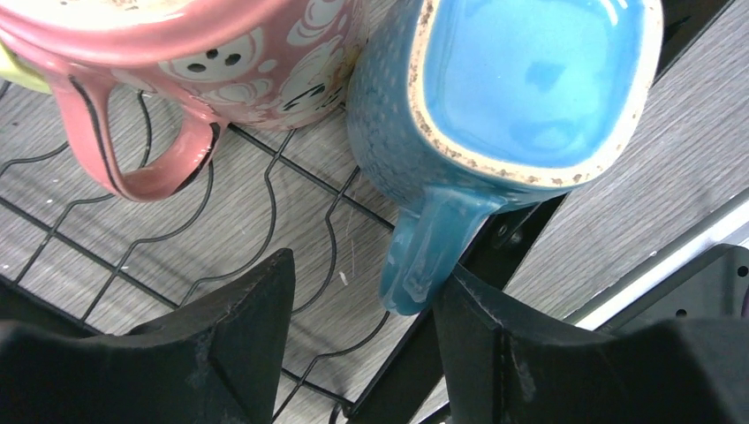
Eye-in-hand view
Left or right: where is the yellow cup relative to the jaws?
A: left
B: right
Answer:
A: left
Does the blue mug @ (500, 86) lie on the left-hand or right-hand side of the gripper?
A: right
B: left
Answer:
A: right
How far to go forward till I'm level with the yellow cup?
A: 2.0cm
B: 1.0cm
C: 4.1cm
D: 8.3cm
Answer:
C: 4.1cm
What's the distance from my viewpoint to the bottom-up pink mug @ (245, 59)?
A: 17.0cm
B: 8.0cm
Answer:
B: 8.0cm
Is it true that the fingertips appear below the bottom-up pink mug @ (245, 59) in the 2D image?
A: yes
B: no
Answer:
A: yes
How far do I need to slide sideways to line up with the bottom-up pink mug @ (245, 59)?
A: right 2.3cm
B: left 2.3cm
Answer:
B: left 2.3cm
